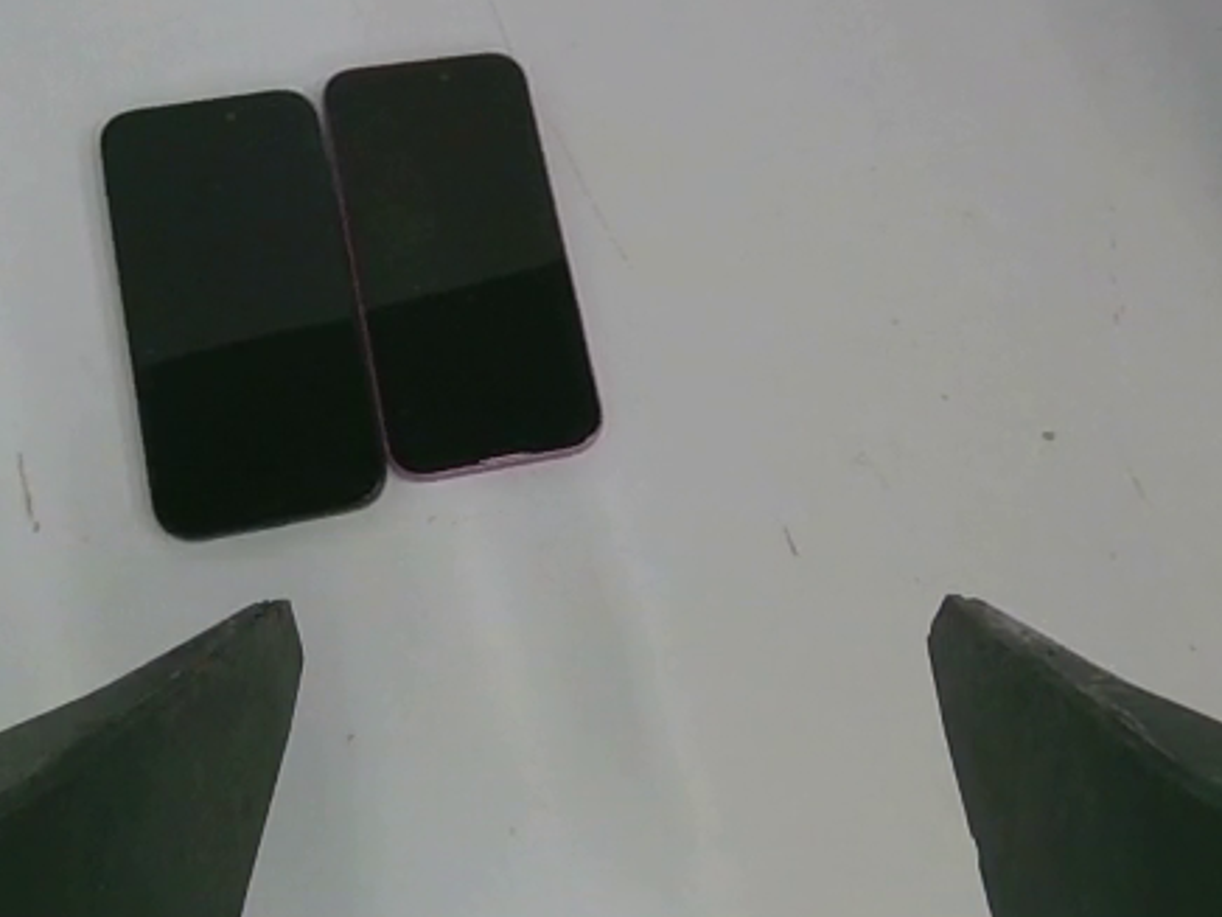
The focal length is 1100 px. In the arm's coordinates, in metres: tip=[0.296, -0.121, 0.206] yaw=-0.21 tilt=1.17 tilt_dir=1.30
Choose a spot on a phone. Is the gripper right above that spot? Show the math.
Phone: at (477, 332)
Where the gripper would land: (533, 709)
Error right in the picture ~ -0.020 m
Error up in the picture ~ 0.124 m
Picture right, in the arm's axes = (cos(yaw), sin(yaw)) = (cos(-0.21), sin(-0.21)) = (0.978, -0.208)
Picture up, in the arm's axes = (-sin(yaw), cos(yaw)) = (0.208, 0.978)
Move = error right * picture right + error up * picture up = -0.020 * (0.978, -0.208) + 0.124 * (0.208, 0.978) = (0.006, 0.125) m
Target = tip + move = (0.296, -0.121) + (0.006, 0.125) = (0.302, 0.004) m
Length of the move = sqrt(0.006**2 + 0.125**2) = 0.125 m
Lined up (within 0.02 m)? 0.125 >= 0.02, so no
